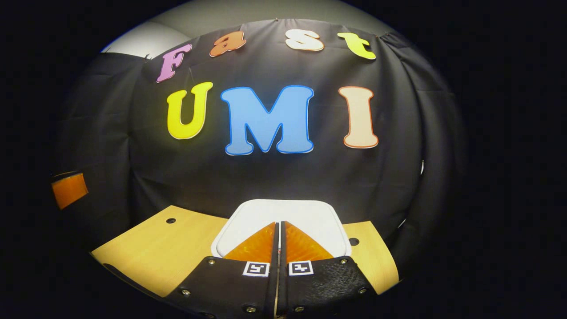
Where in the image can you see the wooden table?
(150, 248)

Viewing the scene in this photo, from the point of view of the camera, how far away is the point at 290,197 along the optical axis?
55.5cm

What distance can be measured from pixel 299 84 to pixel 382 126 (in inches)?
15.52

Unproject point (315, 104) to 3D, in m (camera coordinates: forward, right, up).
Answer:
(0.481, 0.118, 0.230)

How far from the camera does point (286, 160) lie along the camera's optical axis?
52.3 cm

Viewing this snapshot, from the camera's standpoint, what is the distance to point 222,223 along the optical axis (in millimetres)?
528

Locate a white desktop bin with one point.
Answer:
(283, 213)

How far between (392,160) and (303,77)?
0.551 m

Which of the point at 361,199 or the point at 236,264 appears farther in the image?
the point at 361,199

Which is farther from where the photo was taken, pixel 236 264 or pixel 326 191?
pixel 326 191

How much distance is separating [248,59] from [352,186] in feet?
2.471

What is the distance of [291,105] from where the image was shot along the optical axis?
0.476 m

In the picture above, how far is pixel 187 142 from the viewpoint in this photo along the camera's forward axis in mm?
515

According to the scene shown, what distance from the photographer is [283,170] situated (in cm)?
53.1

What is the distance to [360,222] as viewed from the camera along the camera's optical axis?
0.573 meters

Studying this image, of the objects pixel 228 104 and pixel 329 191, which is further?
pixel 329 191

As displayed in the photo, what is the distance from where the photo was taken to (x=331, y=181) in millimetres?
538

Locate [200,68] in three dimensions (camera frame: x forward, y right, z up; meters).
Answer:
(0.451, -0.386, 0.491)

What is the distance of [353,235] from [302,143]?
494mm
